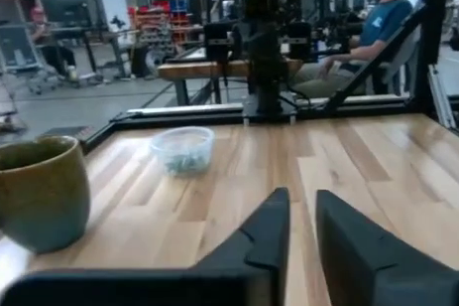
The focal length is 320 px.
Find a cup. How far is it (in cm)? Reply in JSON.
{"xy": [29, 174], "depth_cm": 33.2}
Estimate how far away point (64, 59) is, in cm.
474.3
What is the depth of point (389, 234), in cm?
7.3
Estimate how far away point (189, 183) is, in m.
0.533
